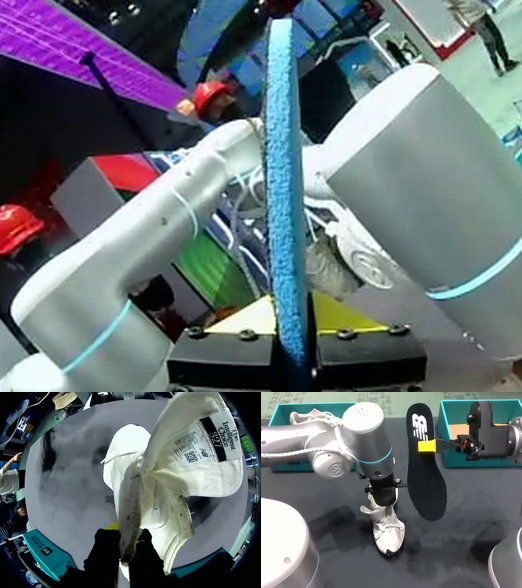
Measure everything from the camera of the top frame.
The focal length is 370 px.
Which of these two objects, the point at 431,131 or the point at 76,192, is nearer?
the point at 431,131

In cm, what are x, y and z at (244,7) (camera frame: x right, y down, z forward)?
(-42.9, -423.9, 768.7)

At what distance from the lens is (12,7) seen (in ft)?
15.666

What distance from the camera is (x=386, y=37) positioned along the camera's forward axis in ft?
23.648

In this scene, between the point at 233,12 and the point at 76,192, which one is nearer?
the point at 76,192

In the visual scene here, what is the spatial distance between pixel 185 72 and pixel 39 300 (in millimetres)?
8616

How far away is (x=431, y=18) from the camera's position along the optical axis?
21.868 feet

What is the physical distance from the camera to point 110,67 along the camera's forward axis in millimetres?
7852

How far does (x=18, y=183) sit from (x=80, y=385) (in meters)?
7.459

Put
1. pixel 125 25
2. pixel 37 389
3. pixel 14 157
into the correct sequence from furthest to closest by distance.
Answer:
pixel 125 25, pixel 14 157, pixel 37 389

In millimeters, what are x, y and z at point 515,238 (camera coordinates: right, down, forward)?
(130, 25, 159)

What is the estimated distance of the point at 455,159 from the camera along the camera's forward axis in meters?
0.164

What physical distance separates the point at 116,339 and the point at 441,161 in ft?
1.137

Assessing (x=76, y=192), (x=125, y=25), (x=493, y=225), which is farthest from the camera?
(x=125, y=25)

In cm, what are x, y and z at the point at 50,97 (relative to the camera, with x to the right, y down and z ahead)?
(-476.7, -205.1, 716.7)

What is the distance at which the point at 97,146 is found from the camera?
287.85 inches

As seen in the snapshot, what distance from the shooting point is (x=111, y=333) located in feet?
1.151

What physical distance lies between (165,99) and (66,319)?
27.794 feet

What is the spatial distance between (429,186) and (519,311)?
0.095m

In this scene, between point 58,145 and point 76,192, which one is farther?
point 58,145

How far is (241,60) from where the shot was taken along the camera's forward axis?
7.968m

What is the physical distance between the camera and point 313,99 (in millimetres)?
7179

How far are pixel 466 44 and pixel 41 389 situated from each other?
8.344 meters
